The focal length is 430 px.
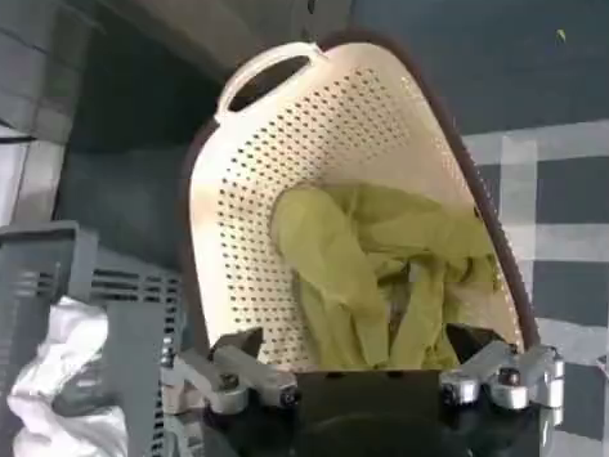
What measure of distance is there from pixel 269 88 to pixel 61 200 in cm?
80.4

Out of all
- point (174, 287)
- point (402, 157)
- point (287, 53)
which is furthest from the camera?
point (174, 287)

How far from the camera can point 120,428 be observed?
1.813 ft

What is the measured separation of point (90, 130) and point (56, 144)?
0.814 feet

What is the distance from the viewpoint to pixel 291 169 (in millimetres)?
558

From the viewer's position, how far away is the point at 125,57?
51.1 cm

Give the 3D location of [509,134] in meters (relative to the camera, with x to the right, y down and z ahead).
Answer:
(0.253, -0.116, 0.506)

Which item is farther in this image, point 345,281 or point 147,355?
point 147,355

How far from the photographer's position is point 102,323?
1.710 feet

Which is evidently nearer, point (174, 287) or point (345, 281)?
point (345, 281)

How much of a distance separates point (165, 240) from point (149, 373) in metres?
0.272

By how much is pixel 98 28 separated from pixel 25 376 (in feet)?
1.256

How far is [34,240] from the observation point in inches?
26.06

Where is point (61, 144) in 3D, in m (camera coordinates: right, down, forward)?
(-0.552, -0.191, 1.018)

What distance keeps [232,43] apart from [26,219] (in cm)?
75.4

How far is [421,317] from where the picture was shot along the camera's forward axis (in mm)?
468

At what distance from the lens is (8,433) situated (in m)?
0.708

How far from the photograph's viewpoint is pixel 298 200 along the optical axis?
1.791ft

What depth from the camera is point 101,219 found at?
37.33 inches

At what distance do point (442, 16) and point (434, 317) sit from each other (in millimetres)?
430

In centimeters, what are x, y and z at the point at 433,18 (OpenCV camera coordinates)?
(18.8, -30.5, 60.6)

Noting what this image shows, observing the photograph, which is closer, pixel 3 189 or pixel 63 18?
pixel 63 18

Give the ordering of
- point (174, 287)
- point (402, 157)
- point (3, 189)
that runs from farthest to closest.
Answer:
point (3, 189) > point (174, 287) > point (402, 157)
